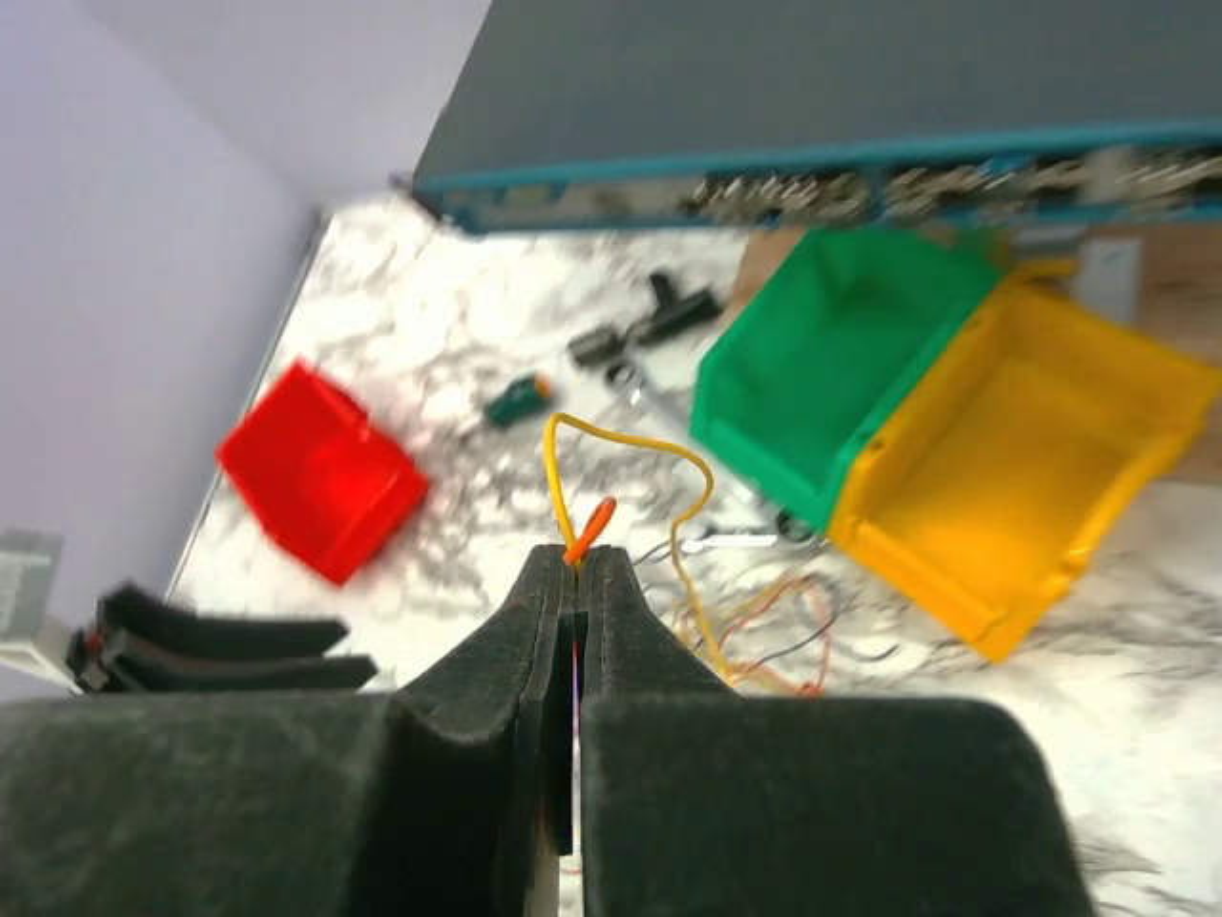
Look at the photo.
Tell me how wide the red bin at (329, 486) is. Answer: 12.5 cm
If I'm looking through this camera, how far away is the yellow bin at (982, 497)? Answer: 46.4 cm
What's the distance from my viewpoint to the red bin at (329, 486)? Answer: 71.2 cm
